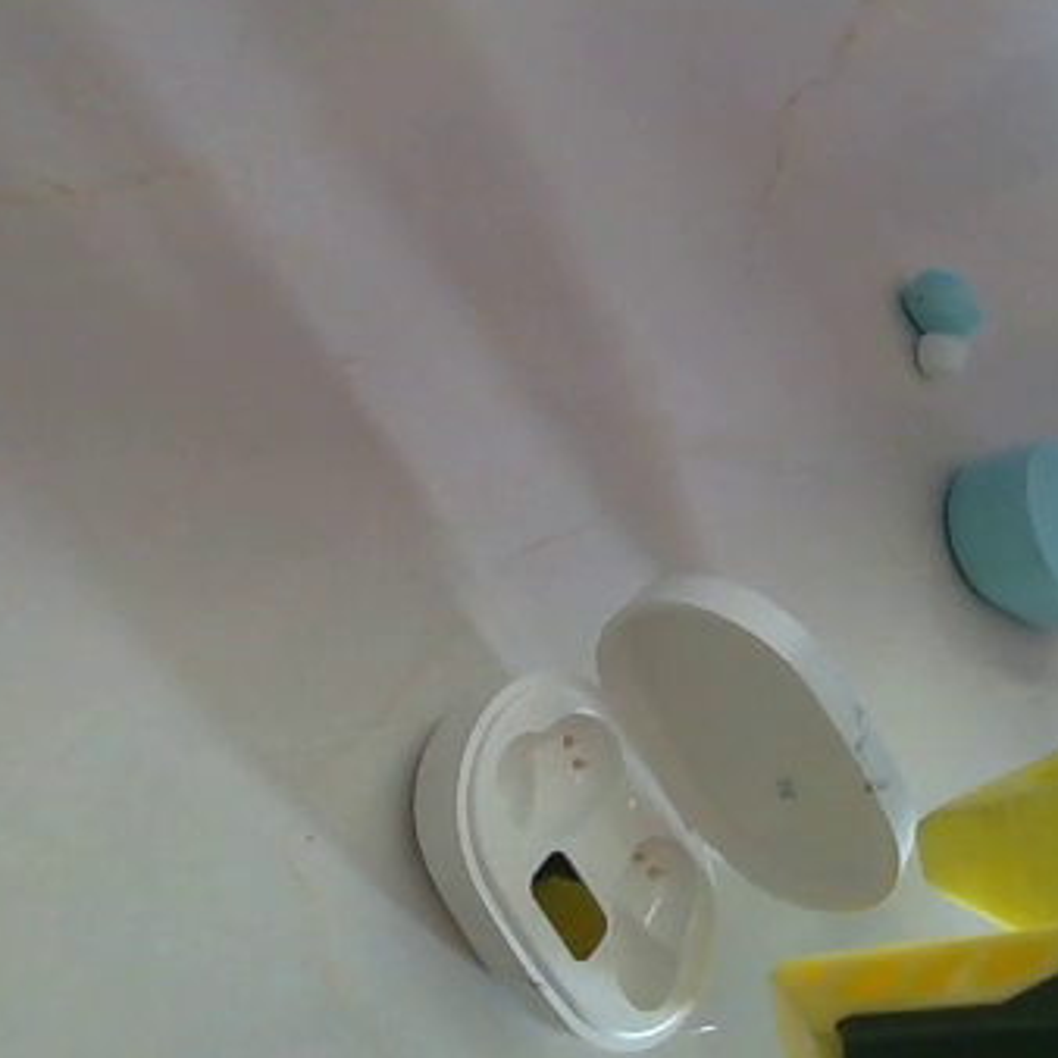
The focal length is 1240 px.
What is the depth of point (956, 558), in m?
0.302
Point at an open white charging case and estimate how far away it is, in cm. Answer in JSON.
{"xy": [561, 887], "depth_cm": 18.2}
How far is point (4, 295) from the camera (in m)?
0.168
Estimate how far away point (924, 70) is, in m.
0.359
